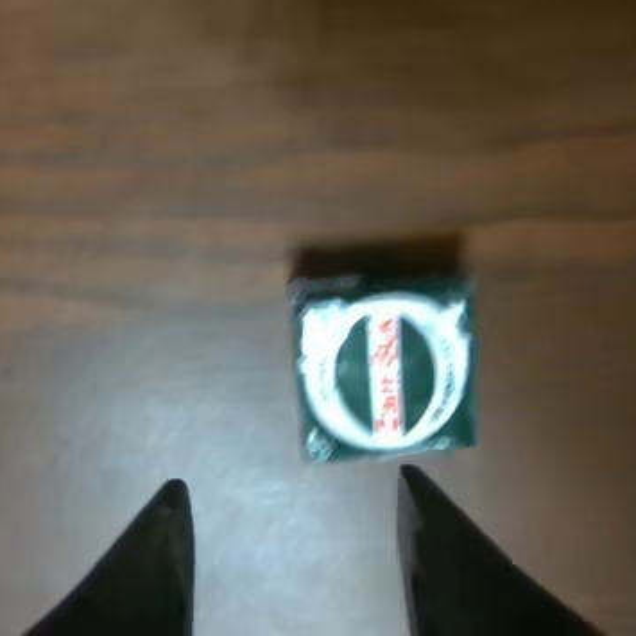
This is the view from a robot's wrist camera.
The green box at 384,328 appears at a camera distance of 19.5 centimeters.
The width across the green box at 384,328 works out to 6.1 centimeters.
